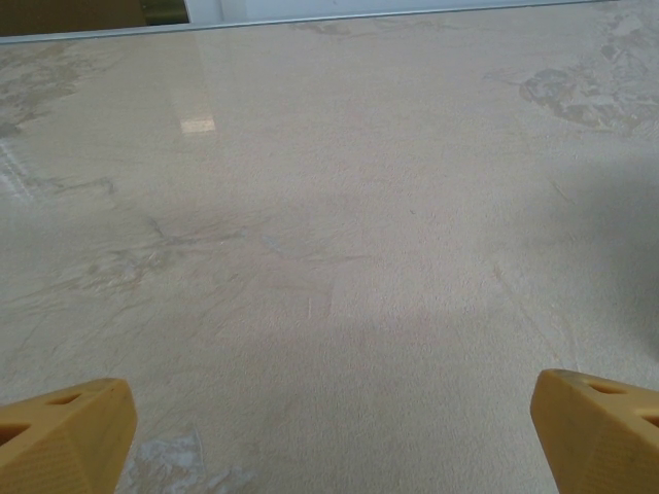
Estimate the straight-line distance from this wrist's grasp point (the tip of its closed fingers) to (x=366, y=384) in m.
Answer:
0.072

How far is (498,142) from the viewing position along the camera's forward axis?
25.7cm

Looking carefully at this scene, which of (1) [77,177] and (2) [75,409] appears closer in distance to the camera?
(2) [75,409]

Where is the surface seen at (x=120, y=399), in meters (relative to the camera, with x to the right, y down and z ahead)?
(-0.046, 0.035, 0.090)

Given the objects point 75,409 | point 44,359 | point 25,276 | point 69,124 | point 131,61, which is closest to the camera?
point 75,409

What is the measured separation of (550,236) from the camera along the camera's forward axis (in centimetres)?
20.8

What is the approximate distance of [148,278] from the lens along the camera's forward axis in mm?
193

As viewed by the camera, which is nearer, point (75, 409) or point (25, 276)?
point (75, 409)

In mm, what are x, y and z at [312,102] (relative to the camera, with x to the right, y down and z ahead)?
(-9, -102, 287)

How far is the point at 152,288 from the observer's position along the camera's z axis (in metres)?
0.190

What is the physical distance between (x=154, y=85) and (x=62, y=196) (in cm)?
12.0

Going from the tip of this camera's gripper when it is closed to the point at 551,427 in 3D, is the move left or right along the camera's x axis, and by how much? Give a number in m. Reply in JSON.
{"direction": "right", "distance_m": 0.049}

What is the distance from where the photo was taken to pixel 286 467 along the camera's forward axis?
14.2 cm

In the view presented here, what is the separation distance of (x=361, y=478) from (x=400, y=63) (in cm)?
29.5

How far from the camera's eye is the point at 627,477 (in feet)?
0.218

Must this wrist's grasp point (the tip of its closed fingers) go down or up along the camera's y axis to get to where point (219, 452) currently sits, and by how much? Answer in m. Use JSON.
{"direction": "down", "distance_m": 0.042}

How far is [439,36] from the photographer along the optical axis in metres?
0.350

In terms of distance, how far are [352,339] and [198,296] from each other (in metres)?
0.074

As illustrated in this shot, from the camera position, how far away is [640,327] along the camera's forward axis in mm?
175

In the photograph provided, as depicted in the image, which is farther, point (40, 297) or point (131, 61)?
point (131, 61)

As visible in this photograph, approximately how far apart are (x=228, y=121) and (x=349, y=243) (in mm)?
132

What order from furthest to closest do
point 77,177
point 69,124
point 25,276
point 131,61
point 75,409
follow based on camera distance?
point 131,61
point 69,124
point 77,177
point 25,276
point 75,409

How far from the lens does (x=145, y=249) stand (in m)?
0.204

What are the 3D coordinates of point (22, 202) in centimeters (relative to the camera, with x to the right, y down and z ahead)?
(-17.3, -2.4, 22.6)

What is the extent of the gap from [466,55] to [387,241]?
215mm

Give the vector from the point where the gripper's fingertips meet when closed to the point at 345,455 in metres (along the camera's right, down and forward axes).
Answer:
(0.006, 0.042, 0.051)

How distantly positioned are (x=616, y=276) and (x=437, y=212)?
90mm
